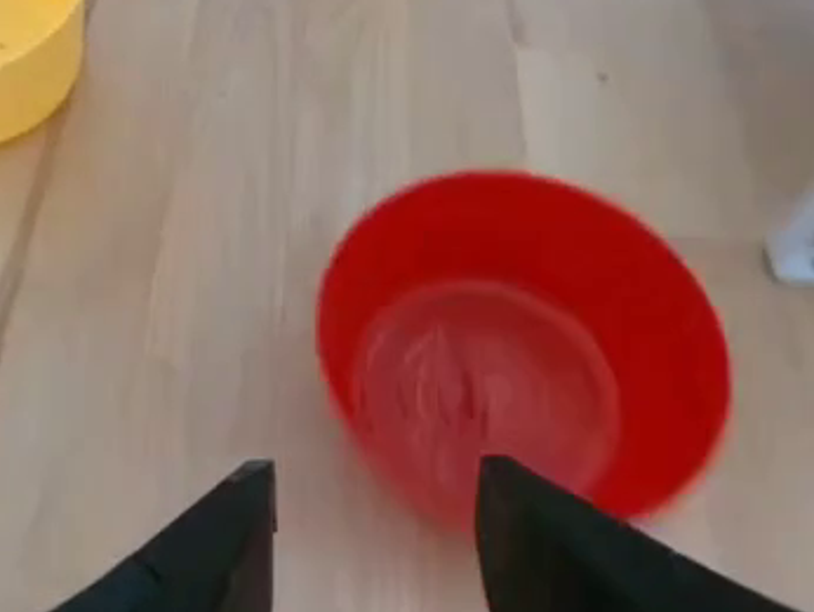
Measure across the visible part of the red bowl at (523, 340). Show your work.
True span ≈ 11.7 cm
Opposite edges: (322, 364), (721, 331)
Span in pixels = √((721 − 322)² + (364 − 331)²) = 400 px
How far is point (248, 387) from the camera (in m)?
0.254
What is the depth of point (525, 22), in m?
0.346
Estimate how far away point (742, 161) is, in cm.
31.3
